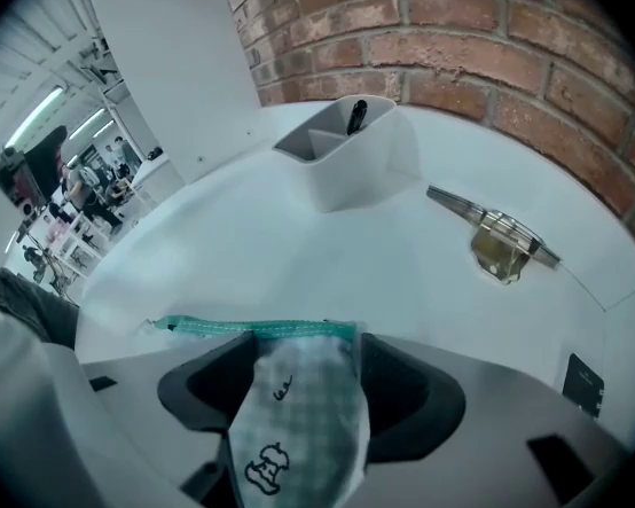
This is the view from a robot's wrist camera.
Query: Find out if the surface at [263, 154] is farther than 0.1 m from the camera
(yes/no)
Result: yes
